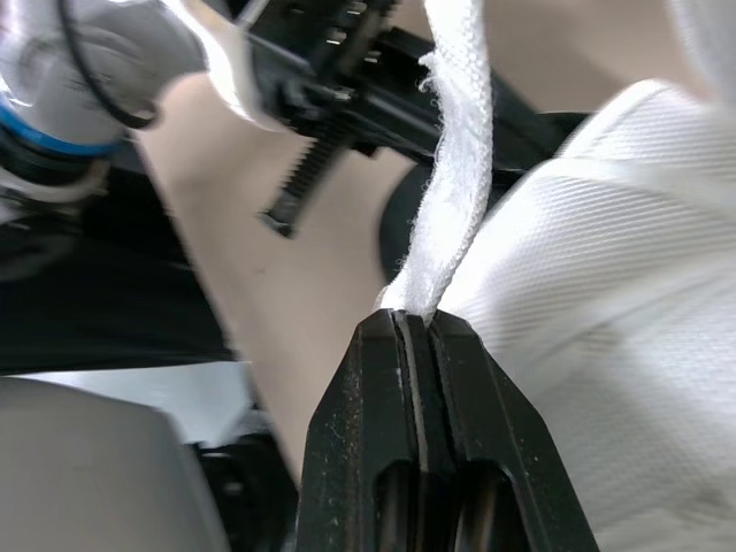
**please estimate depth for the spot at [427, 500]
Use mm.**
I'd say 57 mm.

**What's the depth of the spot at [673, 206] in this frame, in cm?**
I'd say 9.5 cm.

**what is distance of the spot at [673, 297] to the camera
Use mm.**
I'd say 89 mm.

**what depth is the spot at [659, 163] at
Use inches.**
3.9 in from the camera.

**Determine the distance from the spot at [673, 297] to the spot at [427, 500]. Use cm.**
I'd say 6.7 cm.

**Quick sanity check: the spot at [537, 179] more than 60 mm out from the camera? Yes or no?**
yes

